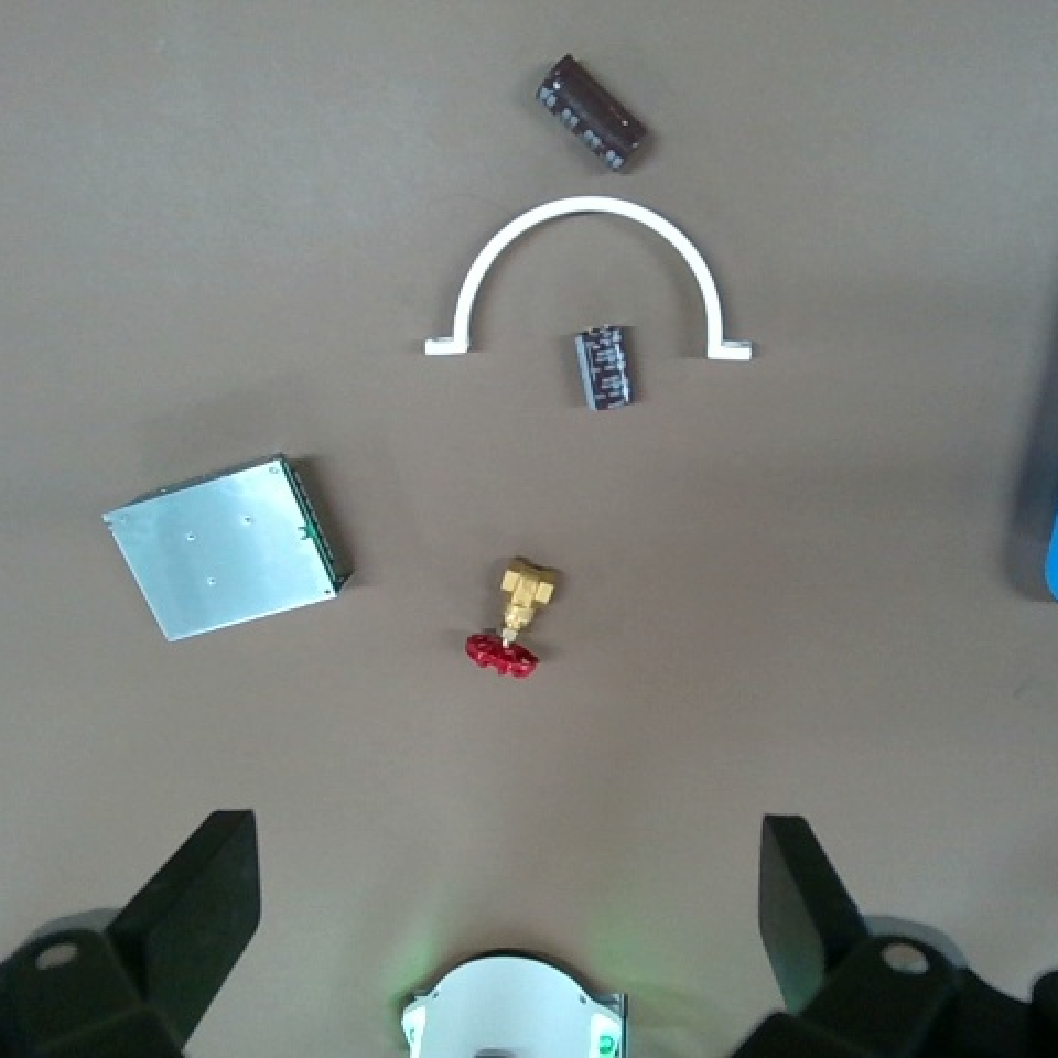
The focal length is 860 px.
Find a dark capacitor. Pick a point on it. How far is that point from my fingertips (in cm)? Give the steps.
Where the fingertips would meet: at (508, 861), depth ≈ 16.4 cm
Dark capacitor: at (567, 93), depth ≈ 46.7 cm
Forward = object depth - fingertip depth = 46.7 - 16.4 = 30.3 cm
Right of the fingertips ≈ 1.3 cm
Down from the fingertips ≈ -30.7 cm
Distance = √(forward² + right² + down²) = √(30.3² + 1.3² + (-30.7)²) = 43.2 cm
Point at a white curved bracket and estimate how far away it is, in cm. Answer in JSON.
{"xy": [591, 203], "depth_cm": 48.9}
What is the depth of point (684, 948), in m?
0.707
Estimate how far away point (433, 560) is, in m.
0.597
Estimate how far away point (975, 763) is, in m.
0.633
